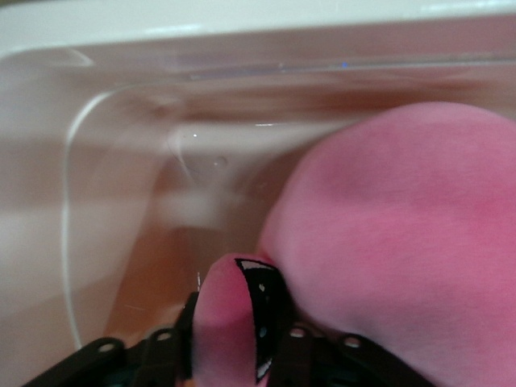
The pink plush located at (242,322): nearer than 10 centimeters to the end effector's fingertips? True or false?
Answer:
True.
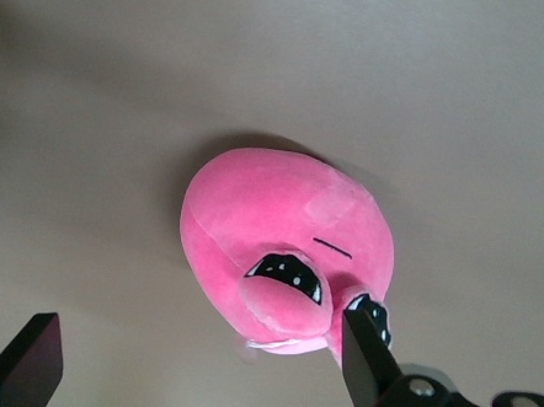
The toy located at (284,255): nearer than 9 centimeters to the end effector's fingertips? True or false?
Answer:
False.
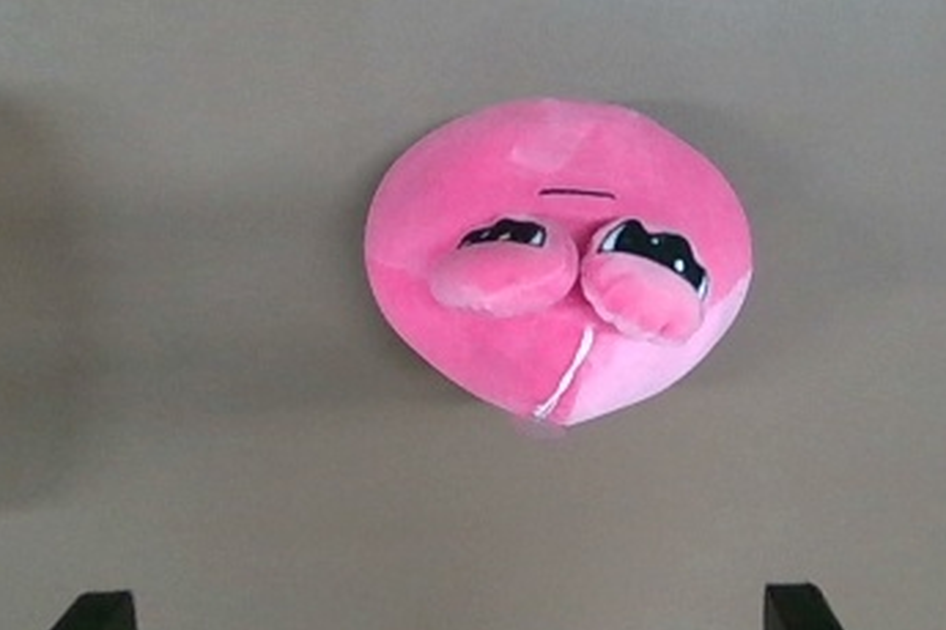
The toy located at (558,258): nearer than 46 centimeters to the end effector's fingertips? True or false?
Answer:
True.
